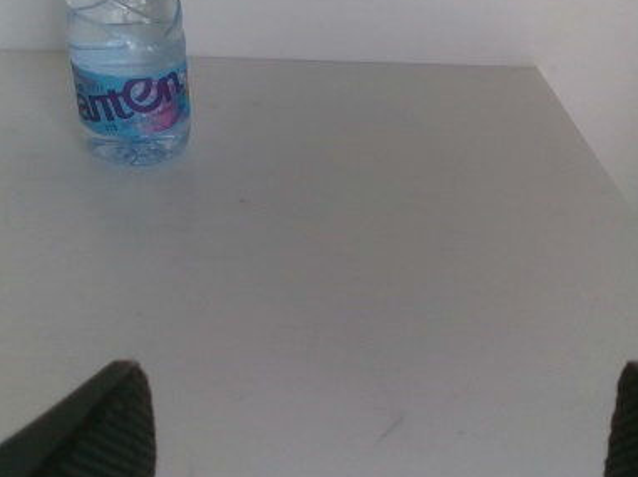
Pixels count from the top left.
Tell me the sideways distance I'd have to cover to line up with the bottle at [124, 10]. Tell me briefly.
13.1 centimeters to the left, roughly.
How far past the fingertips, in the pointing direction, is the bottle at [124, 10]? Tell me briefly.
33.6 centimeters or so.
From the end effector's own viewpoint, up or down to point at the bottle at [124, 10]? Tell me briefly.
Head up to aim at the bottle at [124, 10].
